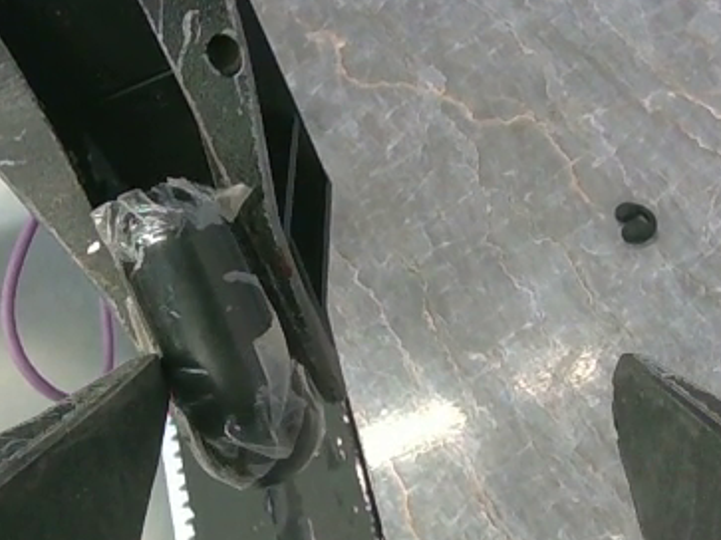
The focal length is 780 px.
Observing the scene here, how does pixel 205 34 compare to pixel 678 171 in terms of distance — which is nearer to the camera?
pixel 205 34

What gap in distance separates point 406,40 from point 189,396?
46.3 centimetres

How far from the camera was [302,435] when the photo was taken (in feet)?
0.52

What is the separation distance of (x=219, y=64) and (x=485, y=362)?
325 millimetres

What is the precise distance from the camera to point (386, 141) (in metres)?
0.54

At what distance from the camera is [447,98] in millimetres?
539

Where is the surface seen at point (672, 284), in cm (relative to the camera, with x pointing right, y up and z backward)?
(18.1, -0.9, -44.2)

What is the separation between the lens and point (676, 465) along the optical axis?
0.11m

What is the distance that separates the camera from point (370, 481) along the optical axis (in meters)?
0.46

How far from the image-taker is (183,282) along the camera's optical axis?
0.15 m

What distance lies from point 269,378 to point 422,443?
0.32 metres

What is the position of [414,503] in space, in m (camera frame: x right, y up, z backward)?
(0.031, -0.135, -0.449)

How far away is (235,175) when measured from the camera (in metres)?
0.18

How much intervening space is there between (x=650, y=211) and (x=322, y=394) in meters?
0.34

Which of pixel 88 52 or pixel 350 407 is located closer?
pixel 88 52

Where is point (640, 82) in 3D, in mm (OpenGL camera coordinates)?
(182, 122, -493)

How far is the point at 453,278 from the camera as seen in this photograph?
490 mm

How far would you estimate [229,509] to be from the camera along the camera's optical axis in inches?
19.03

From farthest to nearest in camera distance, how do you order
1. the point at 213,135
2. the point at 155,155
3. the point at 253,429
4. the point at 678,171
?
the point at 678,171, the point at 155,155, the point at 213,135, the point at 253,429

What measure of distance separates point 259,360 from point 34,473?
6.2cm

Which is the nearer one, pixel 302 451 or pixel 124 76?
pixel 302 451

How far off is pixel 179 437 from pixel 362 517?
136 mm

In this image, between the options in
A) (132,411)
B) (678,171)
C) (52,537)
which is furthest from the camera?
(678,171)
